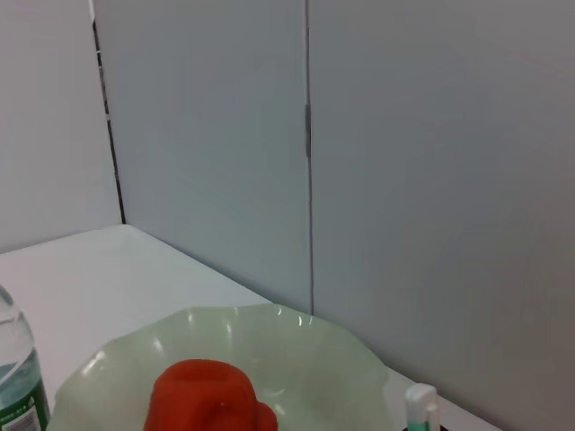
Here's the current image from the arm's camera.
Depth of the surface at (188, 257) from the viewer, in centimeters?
70.1 cm
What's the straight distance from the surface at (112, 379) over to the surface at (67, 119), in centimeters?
47.1 cm
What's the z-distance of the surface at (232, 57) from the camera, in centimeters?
54.0 cm
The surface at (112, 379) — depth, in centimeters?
39.4 cm
